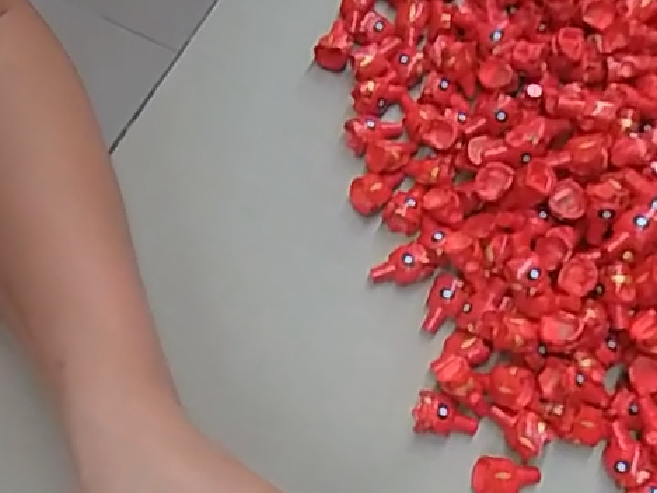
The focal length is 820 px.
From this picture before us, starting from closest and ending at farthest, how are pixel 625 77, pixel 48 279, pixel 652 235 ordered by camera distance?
pixel 48 279 < pixel 652 235 < pixel 625 77

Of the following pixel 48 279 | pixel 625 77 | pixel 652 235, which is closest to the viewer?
pixel 48 279

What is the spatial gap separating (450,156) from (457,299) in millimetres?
65

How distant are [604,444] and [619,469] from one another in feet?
0.042

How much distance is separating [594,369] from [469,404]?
53mm

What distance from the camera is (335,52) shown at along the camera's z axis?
1.287 feet

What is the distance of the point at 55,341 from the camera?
0.949 feet

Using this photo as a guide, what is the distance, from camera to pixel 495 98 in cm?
36.5

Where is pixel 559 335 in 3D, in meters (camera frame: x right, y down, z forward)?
(0.091, 0.035, 0.328)

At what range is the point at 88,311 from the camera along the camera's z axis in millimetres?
296

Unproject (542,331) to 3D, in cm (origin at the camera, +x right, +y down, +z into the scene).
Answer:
(8.5, 3.4, 33.0)

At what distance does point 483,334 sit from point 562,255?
0.046 meters

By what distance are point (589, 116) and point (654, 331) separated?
0.311ft

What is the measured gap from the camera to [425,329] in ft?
1.163

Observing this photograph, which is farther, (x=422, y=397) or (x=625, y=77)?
(x=625, y=77)

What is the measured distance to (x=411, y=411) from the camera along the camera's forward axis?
1.123ft

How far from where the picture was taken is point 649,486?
0.322m

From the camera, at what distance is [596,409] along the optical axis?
334 mm

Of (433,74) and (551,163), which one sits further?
(433,74)

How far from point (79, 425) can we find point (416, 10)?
0.252 meters

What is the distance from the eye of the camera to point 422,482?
1.091 ft

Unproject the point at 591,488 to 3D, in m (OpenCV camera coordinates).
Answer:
(0.106, 0.097, 0.335)

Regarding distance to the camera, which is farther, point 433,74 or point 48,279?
point 433,74
